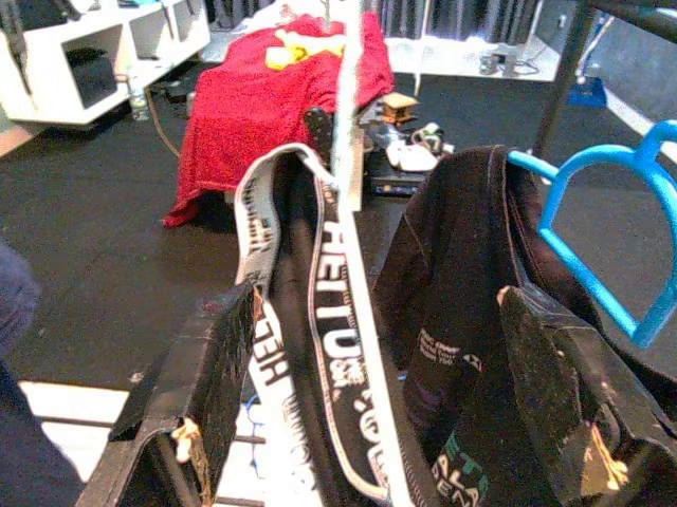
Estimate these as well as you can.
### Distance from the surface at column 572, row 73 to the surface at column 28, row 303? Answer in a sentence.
The distance from the surface at column 28, row 303 to the surface at column 572, row 73 is 613 millimetres.

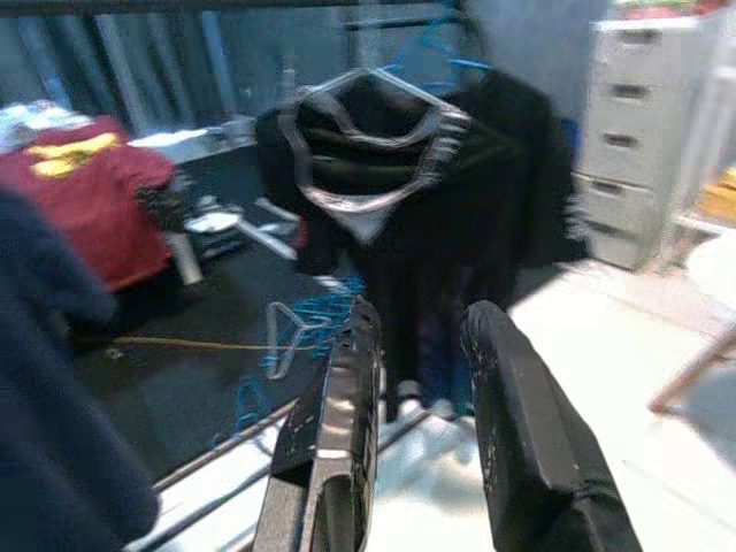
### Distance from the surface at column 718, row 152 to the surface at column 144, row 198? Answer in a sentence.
The distance from the surface at column 144, row 198 to the surface at column 718, row 152 is 1607 millimetres.

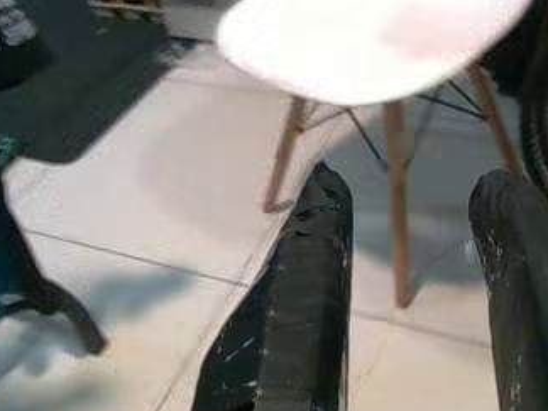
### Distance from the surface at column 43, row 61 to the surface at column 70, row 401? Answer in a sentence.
The distance from the surface at column 70, row 401 to the surface at column 43, row 61 is 505 millimetres.

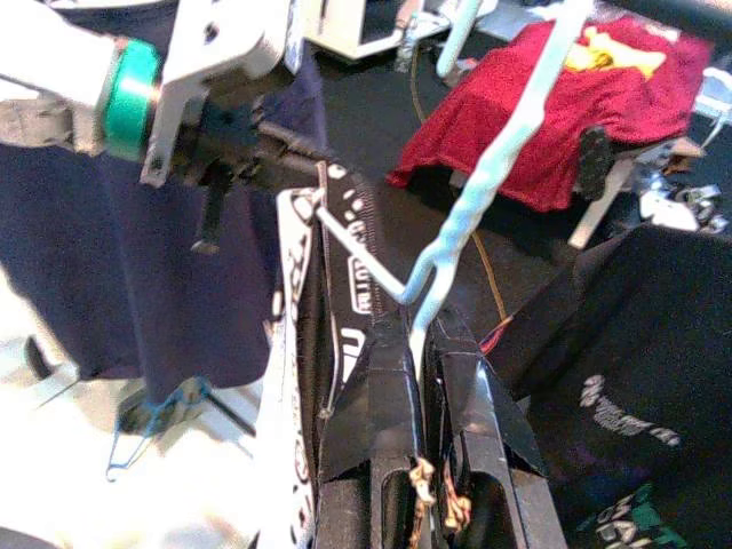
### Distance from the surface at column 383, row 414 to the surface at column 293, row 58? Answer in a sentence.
The distance from the surface at column 293, row 58 to the surface at column 383, row 414 is 176 millimetres.

